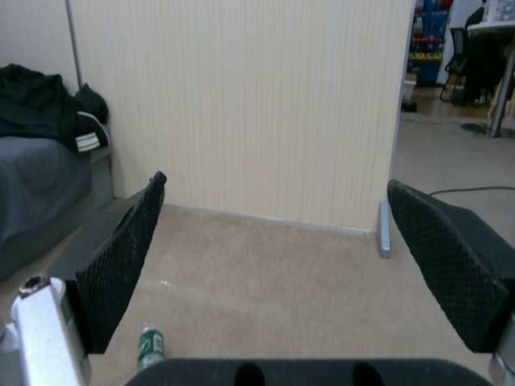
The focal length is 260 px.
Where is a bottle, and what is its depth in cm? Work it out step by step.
Position in the image: (151, 347)
Opposite edges: (137, 349), (164, 349)
Span in the image = 164 - 137 = 27 px
Physical span ≈ 5.6 cm
Distance from the camera = focal length * physical span / span in the image = 260 * 5.6 / 27 = 53.9 cm
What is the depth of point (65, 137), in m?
0.970
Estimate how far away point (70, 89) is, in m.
1.173
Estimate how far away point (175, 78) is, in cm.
106.8
